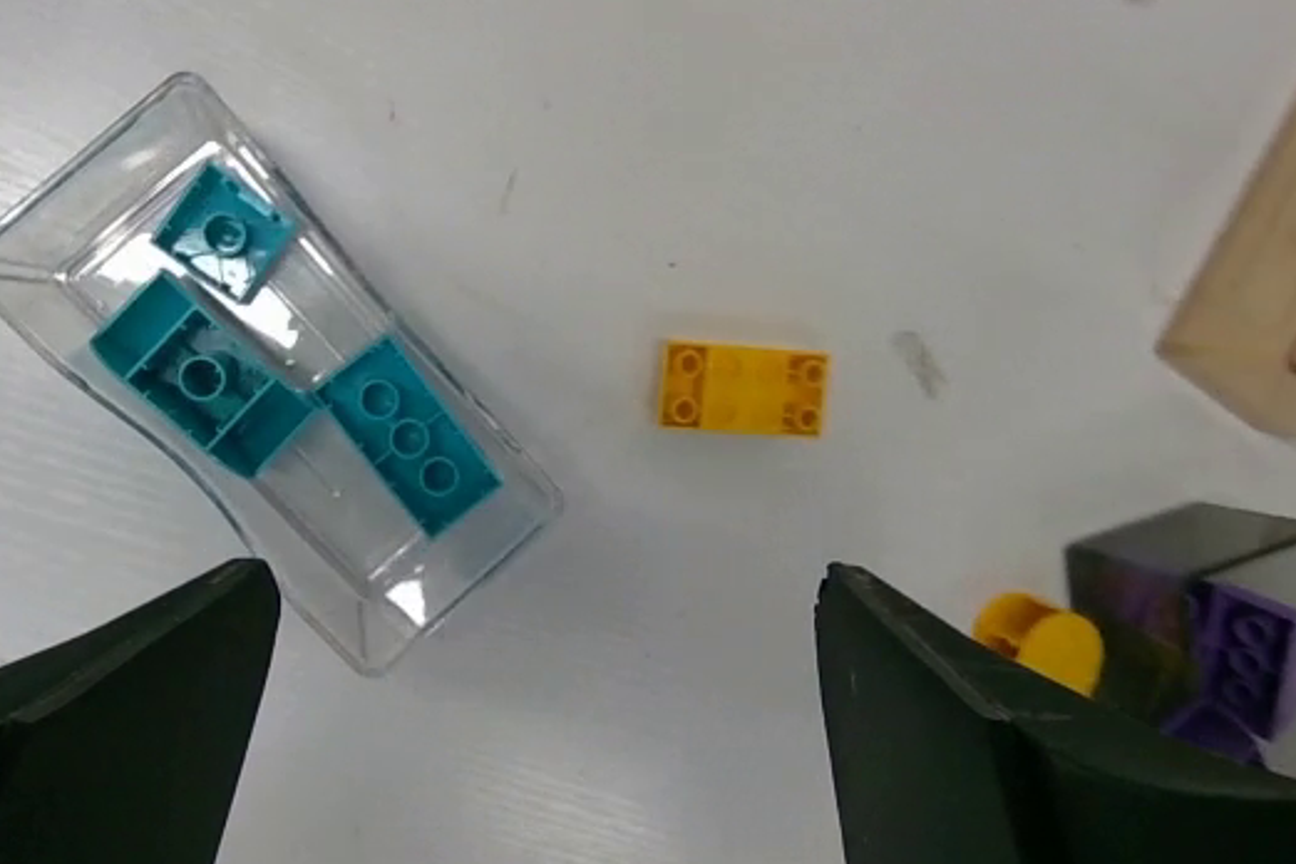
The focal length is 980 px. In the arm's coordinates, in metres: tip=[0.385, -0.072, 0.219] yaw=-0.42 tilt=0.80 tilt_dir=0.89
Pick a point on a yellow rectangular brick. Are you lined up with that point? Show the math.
Yellow rectangular brick: at (743, 391)
Spot straight below the gripper: (404, 466)
Offset right in the image ~ 0.119 m
Offset up in the image ~ 0.025 m
Image right, in the arm's axes = (cos(yaw), sin(yaw)) = (cos(-0.42), sin(-0.42)) = (0.913, -0.408)
Image up, in the arm's axes = (-sin(yaw), cos(yaw)) = (0.408, 0.913)
Move = offset right * image right + offset up * image up = 0.119 * (0.913, -0.408) + 0.025 * (0.408, 0.913) = (0.119, -0.026) m
Goal = tip + move = (0.385, -0.072) + (0.119, -0.026) = (0.504, -0.098) m
Distance to move = sqrt(0.119**2 + (-0.026)**2) = 0.122 m
Lined up (within 0.02 m)? 0.122 >= 0.02, so no
